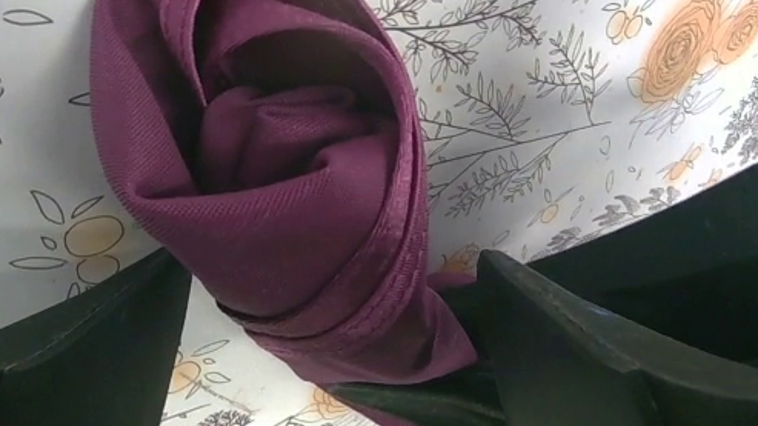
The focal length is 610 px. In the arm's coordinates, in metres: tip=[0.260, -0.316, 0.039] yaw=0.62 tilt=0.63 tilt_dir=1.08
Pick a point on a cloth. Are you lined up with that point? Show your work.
Cloth: pixel (260, 139)
Where the gripper would land, going straight down: (330, 263)
Offset right in the picture ≈ -0.021 m
Offset up in the picture ≈ 0.047 m
Picture right, in the arm's axes = (cos(yaw), sin(yaw)) = (cos(0.62), sin(0.62)) = (0.814, 0.581)
Picture up, in the arm's axes = (-sin(yaw), cos(yaw)) = (-0.581, 0.814)
Move = offset right * picture right + offset up * picture up = -0.021 * (0.814, 0.581) + 0.047 * (-0.581, 0.814) = (-0.044, 0.026) m
New position = tip + move = (0.260, -0.316) + (-0.044, 0.026) = (0.216, -0.290) m
Length of the move = sqrt((-0.044)^2 + 0.026^2) = 0.051 m
Lined up (within 0.02 m)? 0.051 >= 0.02, so no
